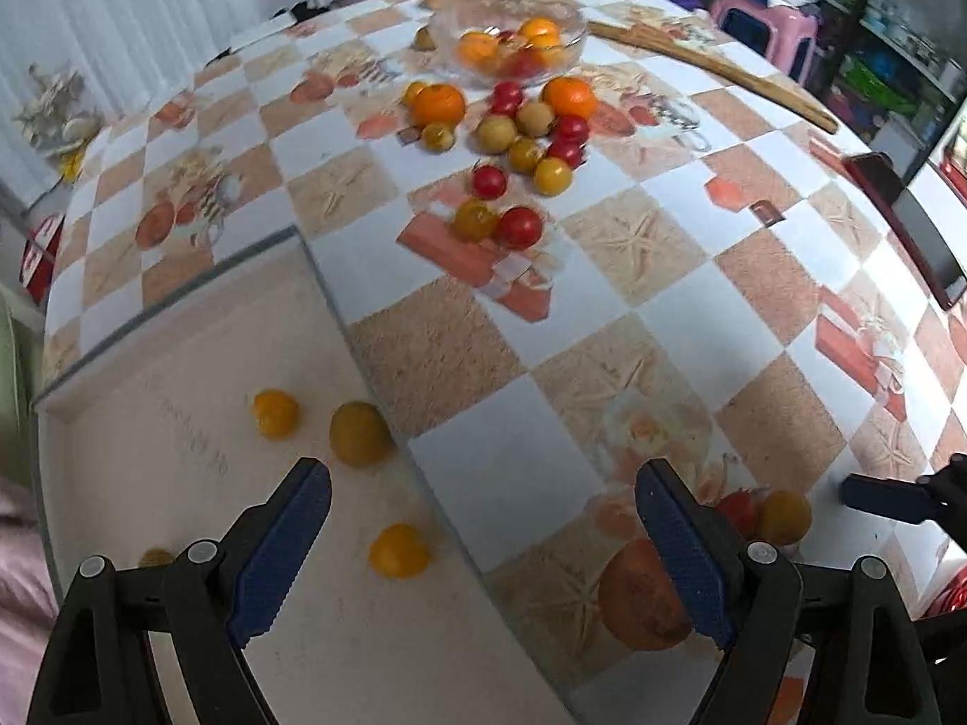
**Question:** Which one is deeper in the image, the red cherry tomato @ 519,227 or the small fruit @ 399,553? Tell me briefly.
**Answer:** That would be the red cherry tomato.

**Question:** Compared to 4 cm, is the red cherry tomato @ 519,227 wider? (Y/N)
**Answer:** N

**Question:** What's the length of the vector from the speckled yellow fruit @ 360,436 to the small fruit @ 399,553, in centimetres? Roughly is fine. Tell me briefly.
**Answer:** Close to 5 cm.

